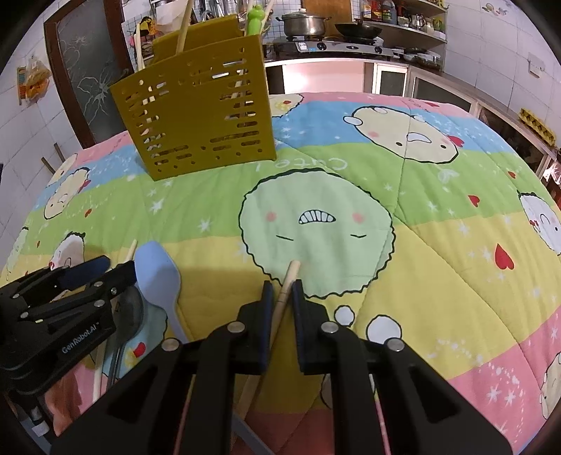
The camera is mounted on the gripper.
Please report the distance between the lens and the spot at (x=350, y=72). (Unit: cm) 97.3 cm
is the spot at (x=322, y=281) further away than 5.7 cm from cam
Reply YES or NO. YES
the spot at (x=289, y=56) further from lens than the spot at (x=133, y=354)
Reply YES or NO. YES
